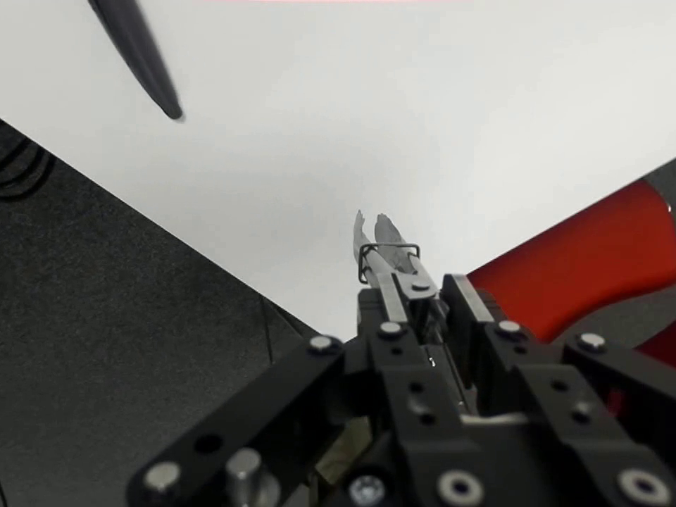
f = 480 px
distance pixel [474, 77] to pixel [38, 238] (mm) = 1402
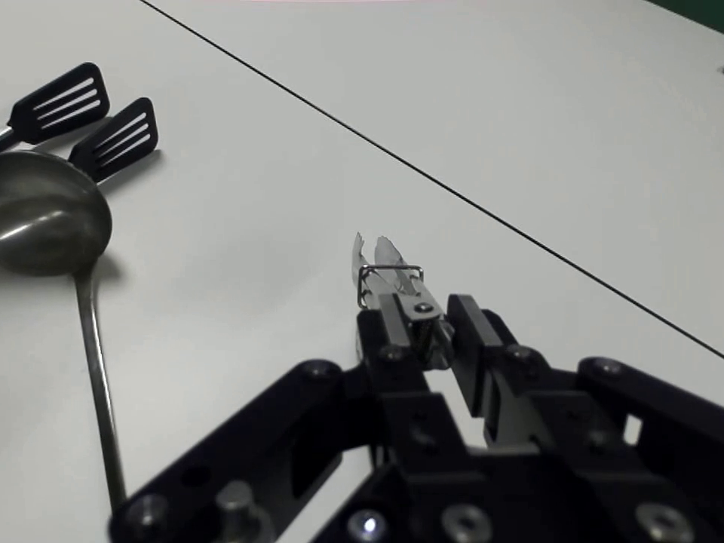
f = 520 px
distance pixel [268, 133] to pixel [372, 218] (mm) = 135
